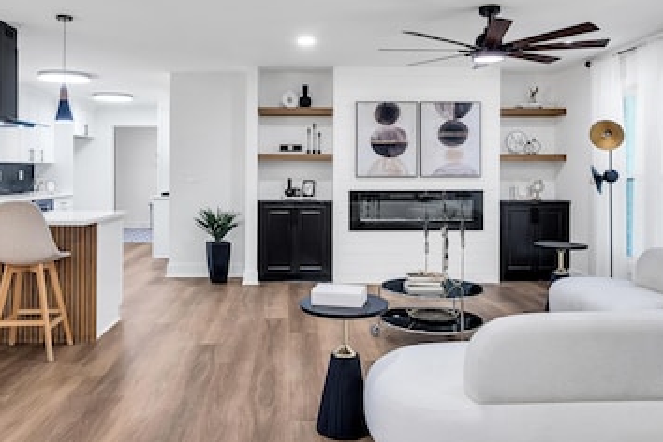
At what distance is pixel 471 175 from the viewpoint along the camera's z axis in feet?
23.1

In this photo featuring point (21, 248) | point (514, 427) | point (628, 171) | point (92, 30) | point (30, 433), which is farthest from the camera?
point (628, 171)

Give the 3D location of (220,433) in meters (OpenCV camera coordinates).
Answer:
(-0.55, 1.02, 2.95)

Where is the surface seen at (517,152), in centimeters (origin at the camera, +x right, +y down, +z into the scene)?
(228, -86, 747)

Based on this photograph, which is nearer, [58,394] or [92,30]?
[58,394]

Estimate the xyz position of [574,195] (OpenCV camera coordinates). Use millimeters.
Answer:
(2810, -313, 7144)

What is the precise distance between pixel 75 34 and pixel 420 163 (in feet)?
12.9

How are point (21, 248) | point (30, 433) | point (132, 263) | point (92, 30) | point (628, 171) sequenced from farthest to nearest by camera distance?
point (132, 263) → point (628, 171) → point (92, 30) → point (21, 248) → point (30, 433)

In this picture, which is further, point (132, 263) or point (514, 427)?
point (132, 263)

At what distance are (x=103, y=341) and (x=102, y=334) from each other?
0.18 meters

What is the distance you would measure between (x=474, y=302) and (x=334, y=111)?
103 inches

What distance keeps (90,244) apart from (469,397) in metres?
3.12

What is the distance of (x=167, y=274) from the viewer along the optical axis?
714 centimetres

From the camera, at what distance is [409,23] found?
4.85 m

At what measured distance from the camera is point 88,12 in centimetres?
446

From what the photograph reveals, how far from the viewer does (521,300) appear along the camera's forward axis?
6.11 m

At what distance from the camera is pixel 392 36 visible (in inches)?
210

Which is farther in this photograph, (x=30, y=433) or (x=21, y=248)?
(x=21, y=248)

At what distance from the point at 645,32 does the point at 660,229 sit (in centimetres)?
173

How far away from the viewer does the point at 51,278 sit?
4.17 metres

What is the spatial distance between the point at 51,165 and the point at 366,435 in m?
7.69

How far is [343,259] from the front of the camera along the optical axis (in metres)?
7.00

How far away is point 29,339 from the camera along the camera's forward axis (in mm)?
4389
